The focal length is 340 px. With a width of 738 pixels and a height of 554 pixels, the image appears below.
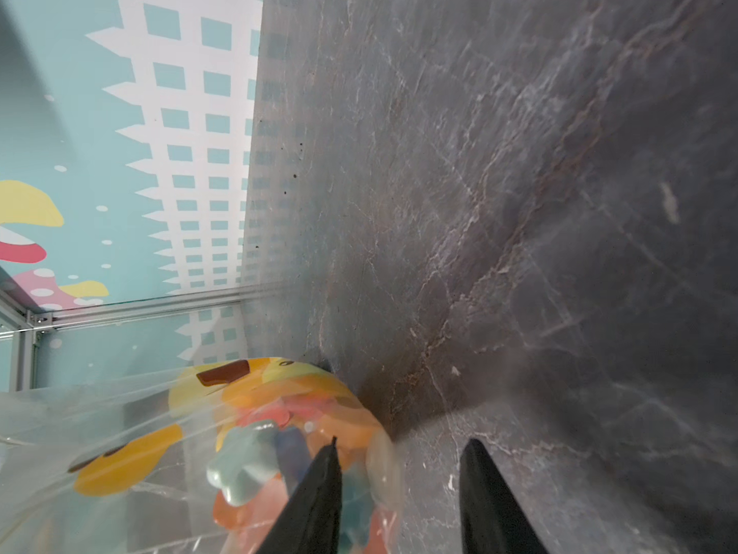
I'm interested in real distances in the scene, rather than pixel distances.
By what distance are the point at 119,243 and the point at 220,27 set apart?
17.81 inches

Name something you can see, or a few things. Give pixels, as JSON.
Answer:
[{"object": "bag", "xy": [254, 457]}]

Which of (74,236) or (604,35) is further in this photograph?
(74,236)

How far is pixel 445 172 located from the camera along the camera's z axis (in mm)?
123

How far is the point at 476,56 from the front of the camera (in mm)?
104

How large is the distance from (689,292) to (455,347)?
0.077m

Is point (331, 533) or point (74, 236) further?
point (74, 236)

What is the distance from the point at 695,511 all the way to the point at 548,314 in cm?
4.7

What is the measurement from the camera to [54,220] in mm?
591

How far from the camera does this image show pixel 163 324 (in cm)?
89.6

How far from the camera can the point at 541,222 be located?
9.0 centimetres

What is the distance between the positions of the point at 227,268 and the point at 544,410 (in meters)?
0.858

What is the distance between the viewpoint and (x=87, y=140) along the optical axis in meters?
0.485

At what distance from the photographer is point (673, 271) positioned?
0.063 meters

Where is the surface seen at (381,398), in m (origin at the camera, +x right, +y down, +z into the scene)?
(0.008, 0.065, 0.196)

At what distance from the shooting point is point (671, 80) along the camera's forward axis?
6.1cm

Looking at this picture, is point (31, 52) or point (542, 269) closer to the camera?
point (542, 269)

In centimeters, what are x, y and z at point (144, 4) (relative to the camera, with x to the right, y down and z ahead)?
(-22.7, -25.9, 36.9)
